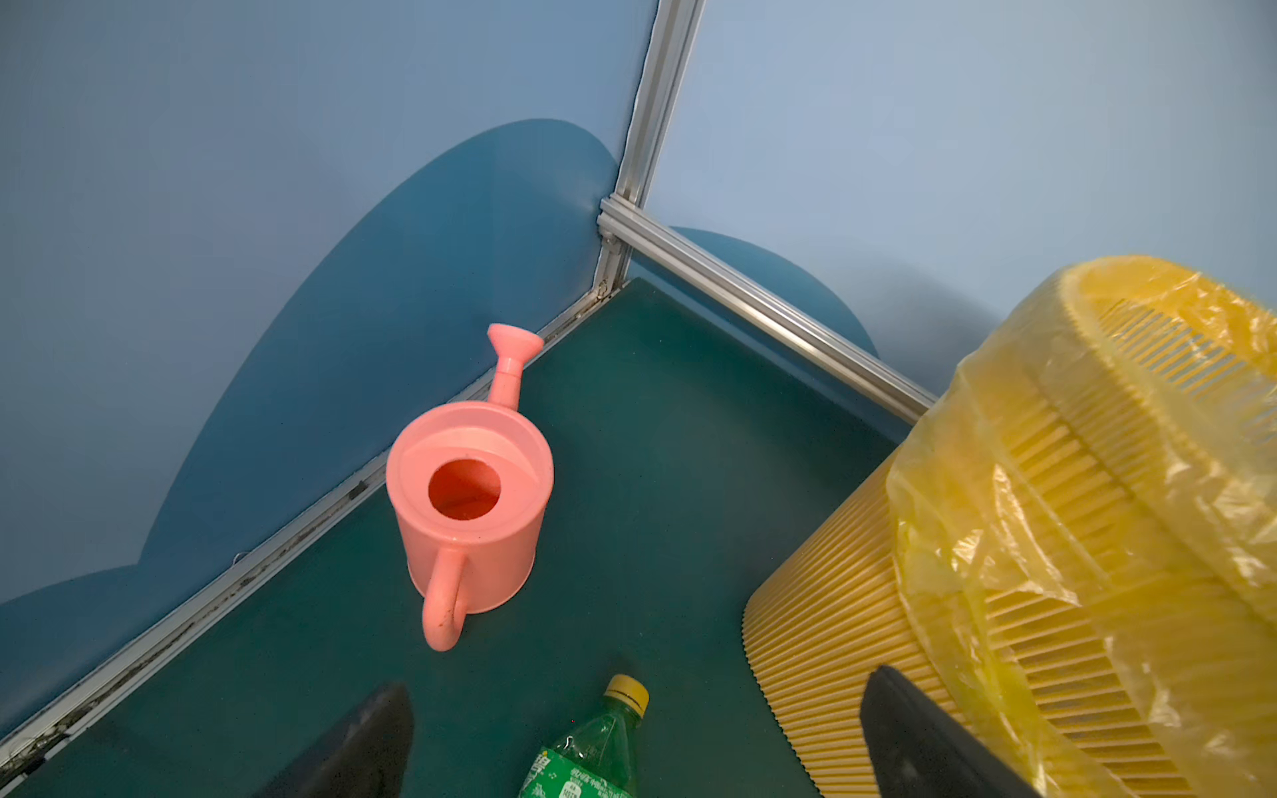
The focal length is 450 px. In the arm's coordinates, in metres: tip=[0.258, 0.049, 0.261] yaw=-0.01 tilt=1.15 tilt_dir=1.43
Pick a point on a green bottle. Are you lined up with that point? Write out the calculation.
Green bottle: pixel (587, 766)
Spot straight below the gripper: (507, 775)
Gap right in the image ≈ 0.044 m
Gap up in the image ≈ 0.003 m
Image right, in the arm's axes = (cos(yaw), sin(yaw)) = (cos(-0.01), sin(-0.01)) = (1.000, -0.010)
Image up, in the arm's axes = (-sin(yaw), cos(yaw)) = (0.010, 1.000)
Move = gap right * image right + gap up * image up = 0.044 * (1.000, -0.010) + 0.003 * (0.010, 1.000) = (0.044, 0.003) m
New position = tip + move = (0.258, 0.049) + (0.044, 0.003) = (0.302, 0.052) m
Distance to move = sqrt(0.044^2 + 0.003^2) = 0.044 m
Lined up (within 0.02 m)? 0.044 >= 0.02, so no
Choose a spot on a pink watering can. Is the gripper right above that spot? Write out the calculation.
Pink watering can: pixel (472, 463)
Spot straight below the gripper: (507, 775)
Gap right in the image ≈ -0.052 m
Gap up in the image ≈ 0.137 m
Image right, in the arm's axes = (cos(yaw), sin(yaw)) = (cos(-0.01), sin(-0.01)) = (1.000, -0.010)
Image up, in the arm's axes = (-sin(yaw), cos(yaw)) = (0.010, 1.000)
Move = gap right * image right + gap up * image up = -0.052 * (1.000, -0.010) + 0.137 * (0.010, 1.000) = (-0.051, 0.138) m
New position = tip + move = (0.258, 0.049) + (-0.051, 0.138) = (0.207, 0.187) m
Distance to move = sqrt((-0.051)^2 + 0.138^2) = 0.147 m
Lined up (within 0.02 m)? 0.147 >= 0.02, so no
